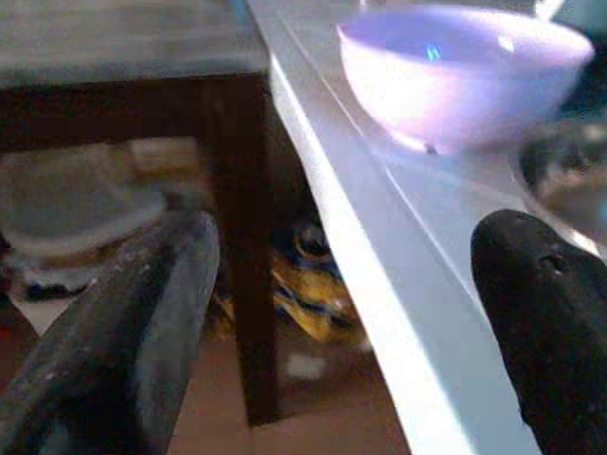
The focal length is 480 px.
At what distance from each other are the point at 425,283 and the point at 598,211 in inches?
4.27

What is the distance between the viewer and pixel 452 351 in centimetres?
17.7

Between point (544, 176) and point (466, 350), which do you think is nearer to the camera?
point (466, 350)

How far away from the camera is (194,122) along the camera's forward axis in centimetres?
49.4

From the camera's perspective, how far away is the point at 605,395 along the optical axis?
0.196 ft

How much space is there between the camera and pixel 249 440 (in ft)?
2.797

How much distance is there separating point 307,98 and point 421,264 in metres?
0.199

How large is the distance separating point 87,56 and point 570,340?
48.1cm

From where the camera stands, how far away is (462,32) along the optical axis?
332 millimetres

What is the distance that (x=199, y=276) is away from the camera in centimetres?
9.1

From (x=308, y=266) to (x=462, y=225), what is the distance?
661 mm

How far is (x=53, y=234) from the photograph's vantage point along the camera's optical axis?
2.827 feet

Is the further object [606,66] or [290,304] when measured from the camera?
[290,304]

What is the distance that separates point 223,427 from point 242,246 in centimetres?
42.2

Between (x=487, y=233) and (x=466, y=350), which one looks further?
(x=466, y=350)

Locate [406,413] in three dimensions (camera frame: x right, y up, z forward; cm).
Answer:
(4.1, -7.4, 19.0)

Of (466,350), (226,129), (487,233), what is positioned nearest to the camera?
(487,233)

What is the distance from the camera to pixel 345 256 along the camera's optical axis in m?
0.261

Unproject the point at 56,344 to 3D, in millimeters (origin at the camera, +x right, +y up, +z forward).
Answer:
(-32, -15, 62)

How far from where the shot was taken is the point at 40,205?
0.915 m

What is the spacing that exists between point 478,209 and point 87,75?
36.7 centimetres

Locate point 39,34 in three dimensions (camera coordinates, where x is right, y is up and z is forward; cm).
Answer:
(-27.7, 20.3, 49.3)

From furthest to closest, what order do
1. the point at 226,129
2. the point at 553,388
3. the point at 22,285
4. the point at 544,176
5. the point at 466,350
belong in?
the point at 22,285 → the point at 226,129 → the point at 544,176 → the point at 466,350 → the point at 553,388
